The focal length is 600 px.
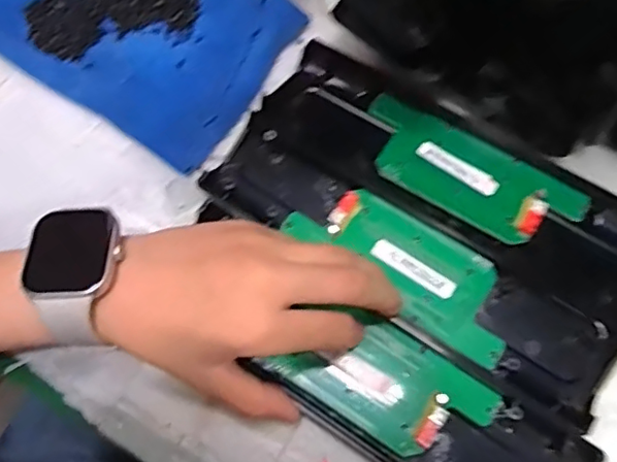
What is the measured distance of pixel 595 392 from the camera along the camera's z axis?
0.323 metres

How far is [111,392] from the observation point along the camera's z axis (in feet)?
1.089

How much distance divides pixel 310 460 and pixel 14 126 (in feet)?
0.895

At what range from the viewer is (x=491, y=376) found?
32.0cm

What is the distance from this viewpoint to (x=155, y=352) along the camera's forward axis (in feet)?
0.928

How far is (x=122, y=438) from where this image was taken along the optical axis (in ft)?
1.080

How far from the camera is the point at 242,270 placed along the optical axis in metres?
0.269

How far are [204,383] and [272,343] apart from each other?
0.049 metres

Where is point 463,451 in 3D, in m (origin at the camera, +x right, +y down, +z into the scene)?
(0.081, 0.116, 0.316)

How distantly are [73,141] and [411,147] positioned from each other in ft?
0.687

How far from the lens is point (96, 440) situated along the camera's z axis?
48.3 cm

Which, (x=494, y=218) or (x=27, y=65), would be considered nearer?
(x=494, y=218)

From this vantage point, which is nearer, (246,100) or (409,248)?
(409,248)

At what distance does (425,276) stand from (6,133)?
0.274 metres

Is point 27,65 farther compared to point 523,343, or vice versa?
point 27,65

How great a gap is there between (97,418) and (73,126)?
0.587 ft

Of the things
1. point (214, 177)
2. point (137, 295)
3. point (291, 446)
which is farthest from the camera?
point (214, 177)

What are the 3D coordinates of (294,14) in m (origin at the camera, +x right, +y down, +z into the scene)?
(-0.009, -0.141, 0.394)

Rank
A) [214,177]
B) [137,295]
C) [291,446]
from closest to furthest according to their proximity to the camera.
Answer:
[137,295], [291,446], [214,177]

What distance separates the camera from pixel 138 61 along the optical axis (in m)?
0.391

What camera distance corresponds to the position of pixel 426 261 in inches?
13.53

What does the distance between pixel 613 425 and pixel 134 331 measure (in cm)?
25.2

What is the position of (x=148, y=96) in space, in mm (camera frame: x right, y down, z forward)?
(-102, -86, 383)
